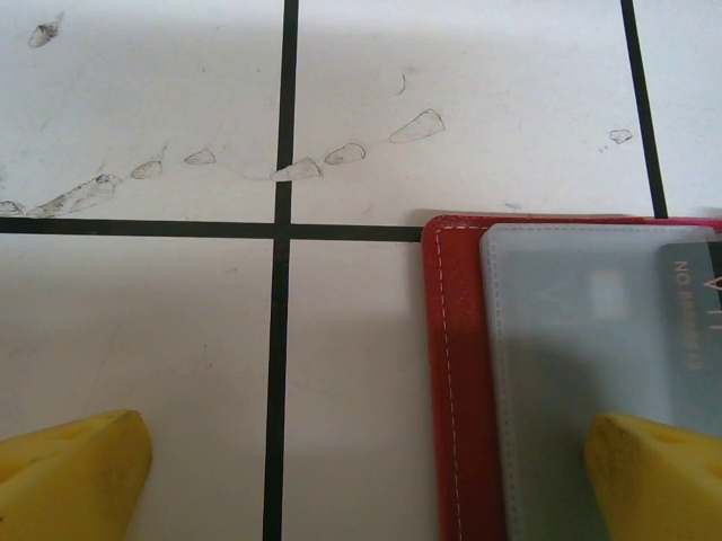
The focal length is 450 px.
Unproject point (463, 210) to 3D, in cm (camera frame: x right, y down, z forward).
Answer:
(2.7, -1.6, 11.4)

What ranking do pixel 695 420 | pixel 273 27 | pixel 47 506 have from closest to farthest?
pixel 47 506, pixel 695 420, pixel 273 27

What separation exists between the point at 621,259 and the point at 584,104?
4.8cm

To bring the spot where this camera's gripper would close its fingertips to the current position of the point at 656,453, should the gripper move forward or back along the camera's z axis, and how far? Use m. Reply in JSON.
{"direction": "back", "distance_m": 0.021}

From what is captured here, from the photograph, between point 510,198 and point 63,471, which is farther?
point 510,198

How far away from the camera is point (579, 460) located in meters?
0.09

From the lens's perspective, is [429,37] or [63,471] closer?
[63,471]

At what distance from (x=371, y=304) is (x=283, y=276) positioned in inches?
0.86

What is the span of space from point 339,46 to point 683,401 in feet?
0.40

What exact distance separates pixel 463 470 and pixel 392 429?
0.057 feet

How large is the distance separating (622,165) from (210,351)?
0.384 ft

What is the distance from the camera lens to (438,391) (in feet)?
0.33

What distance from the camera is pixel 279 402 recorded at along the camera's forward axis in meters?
0.10

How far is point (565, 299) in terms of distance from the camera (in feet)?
0.33

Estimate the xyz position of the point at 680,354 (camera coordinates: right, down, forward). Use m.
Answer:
(0.074, 0.019, 0.101)

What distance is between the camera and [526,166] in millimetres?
118

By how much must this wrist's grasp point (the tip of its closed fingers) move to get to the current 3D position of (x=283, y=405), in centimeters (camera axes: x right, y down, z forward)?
(-1.8, -0.5, 0.6)

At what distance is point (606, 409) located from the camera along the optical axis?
0.10 m

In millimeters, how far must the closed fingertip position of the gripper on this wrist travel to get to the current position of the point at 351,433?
7

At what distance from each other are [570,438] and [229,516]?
74 millimetres

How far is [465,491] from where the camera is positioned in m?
0.10

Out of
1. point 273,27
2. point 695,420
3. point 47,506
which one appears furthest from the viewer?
point 273,27

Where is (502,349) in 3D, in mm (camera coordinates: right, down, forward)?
(32, 17, 98)

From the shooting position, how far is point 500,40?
12.6 centimetres

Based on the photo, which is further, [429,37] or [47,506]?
[429,37]

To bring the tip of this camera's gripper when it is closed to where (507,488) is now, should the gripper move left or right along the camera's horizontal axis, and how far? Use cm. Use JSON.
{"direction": "right", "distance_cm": 3.0}

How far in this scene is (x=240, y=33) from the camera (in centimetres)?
11.9
